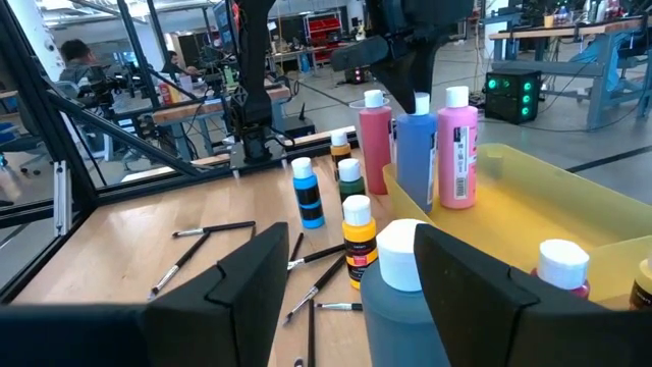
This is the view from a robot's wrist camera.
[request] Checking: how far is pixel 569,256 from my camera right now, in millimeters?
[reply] Somewhere near 210mm.
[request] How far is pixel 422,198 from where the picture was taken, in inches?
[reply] It's 17.6in away.
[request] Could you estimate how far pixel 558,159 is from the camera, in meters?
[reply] Somewhere near 2.415m.
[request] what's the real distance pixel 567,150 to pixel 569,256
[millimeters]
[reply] Roughly 2911mm in a straight line.
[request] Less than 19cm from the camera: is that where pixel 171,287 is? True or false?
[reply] False.
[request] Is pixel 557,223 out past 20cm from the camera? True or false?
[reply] True.
